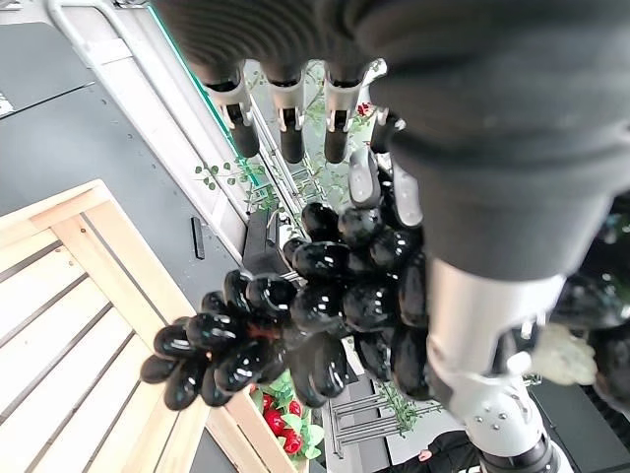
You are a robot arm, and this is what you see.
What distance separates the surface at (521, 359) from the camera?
70 mm
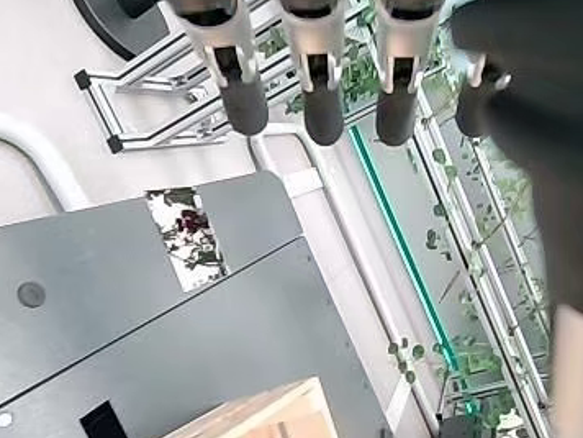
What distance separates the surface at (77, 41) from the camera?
1387 mm
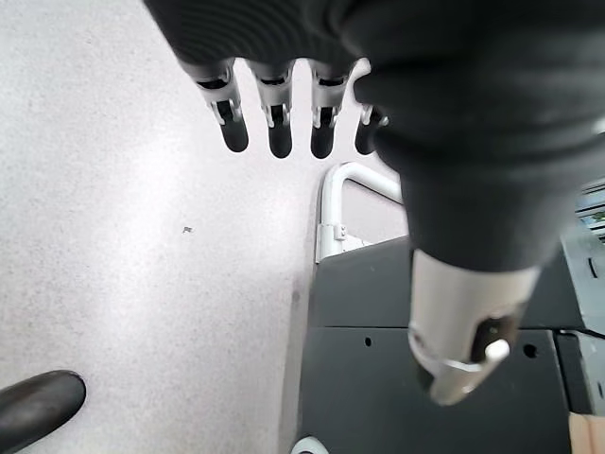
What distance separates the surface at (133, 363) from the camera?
435 mm
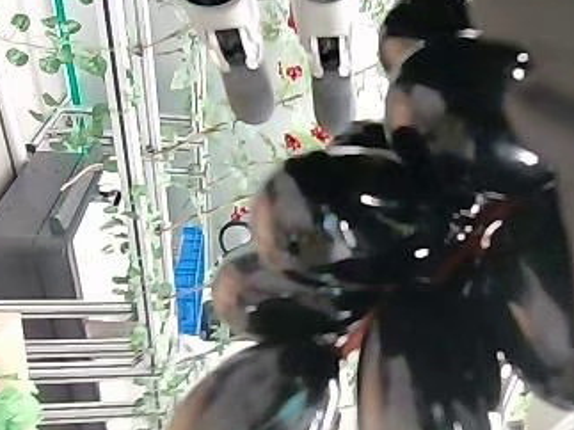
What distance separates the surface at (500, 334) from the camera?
90 mm
